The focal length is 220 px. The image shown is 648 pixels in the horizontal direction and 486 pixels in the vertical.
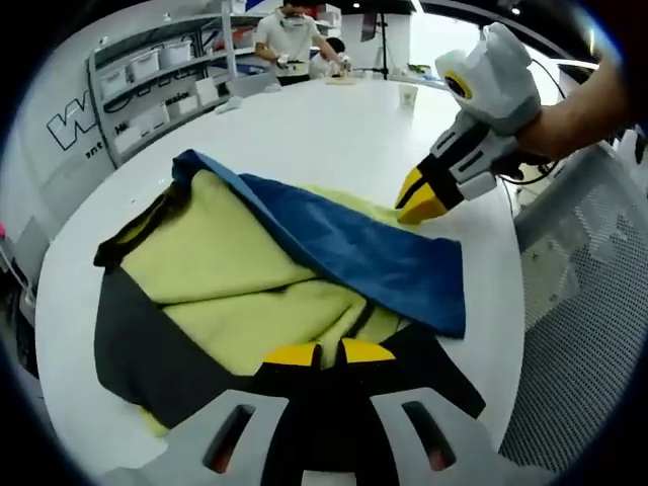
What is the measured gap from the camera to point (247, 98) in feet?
3.143

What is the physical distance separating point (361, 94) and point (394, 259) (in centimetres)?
84.2

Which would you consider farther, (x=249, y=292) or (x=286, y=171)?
(x=286, y=171)

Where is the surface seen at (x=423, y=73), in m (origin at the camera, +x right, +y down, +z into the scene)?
(1.611, -2.839, 2.506)

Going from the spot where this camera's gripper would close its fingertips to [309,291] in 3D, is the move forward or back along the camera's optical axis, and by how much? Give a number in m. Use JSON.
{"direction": "forward", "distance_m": 0.020}

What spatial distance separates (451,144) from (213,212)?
24.7 centimetres

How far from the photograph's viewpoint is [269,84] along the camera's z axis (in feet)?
3.709

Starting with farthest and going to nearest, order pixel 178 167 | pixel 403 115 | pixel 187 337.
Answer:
1. pixel 403 115
2. pixel 178 167
3. pixel 187 337

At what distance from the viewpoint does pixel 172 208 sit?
22.9cm

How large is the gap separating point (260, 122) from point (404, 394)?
60.9 cm

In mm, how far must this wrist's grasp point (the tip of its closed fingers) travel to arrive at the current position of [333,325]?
8

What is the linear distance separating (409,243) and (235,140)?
1.400ft

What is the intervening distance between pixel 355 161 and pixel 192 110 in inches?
88.30

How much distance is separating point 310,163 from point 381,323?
0.783 ft

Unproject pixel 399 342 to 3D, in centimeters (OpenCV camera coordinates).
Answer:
(4.5, 6.3, 11.9)

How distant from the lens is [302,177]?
10.51 inches

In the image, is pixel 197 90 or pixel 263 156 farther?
pixel 197 90

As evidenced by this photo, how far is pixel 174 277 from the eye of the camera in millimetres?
156

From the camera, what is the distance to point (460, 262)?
15.5 centimetres

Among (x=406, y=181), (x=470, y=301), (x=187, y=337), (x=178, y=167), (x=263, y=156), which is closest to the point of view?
(x=187, y=337)

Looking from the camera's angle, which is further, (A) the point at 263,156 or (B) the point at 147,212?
(A) the point at 263,156

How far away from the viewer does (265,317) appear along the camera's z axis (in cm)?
13.1

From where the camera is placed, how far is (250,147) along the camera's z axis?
36.3cm

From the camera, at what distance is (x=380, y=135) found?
367 mm

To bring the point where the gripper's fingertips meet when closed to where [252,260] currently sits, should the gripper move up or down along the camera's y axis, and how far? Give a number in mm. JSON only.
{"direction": "up", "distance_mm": 36}

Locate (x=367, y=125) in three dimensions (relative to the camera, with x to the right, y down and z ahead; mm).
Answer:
(85, -256, 414)

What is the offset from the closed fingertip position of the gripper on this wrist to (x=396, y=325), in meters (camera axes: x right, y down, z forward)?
(0.048, 0.005, 0.007)
